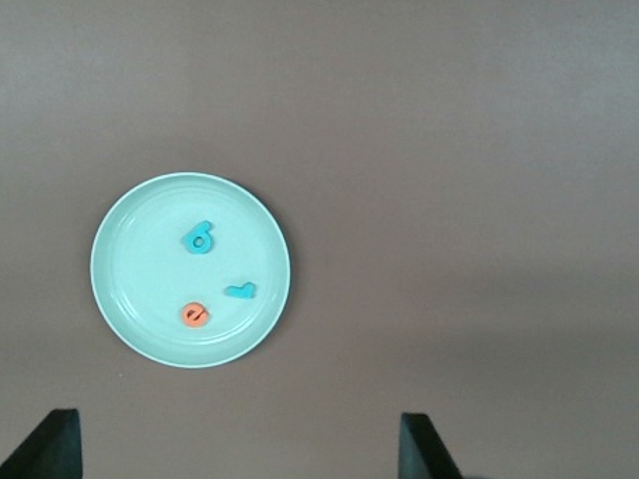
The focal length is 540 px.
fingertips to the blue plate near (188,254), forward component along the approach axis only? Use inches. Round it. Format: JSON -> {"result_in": 15}
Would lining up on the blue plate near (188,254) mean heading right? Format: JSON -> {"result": false}
